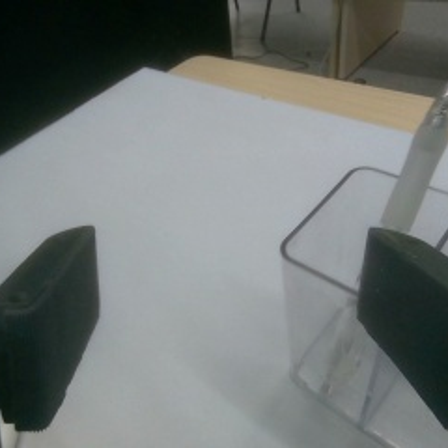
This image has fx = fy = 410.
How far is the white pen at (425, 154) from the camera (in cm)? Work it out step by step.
Actual span ≈ 1.1 cm
Edge pixels: (409, 148), (438, 160)
Apparent span = √((438 - 409)² + (160 - 148)²) = 31 px
Depth = focal length · actual span / apparent span = 410 · 1.1 / 31 = 14.5 cm
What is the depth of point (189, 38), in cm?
118.9
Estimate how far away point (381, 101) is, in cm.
42.2
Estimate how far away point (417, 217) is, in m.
0.163
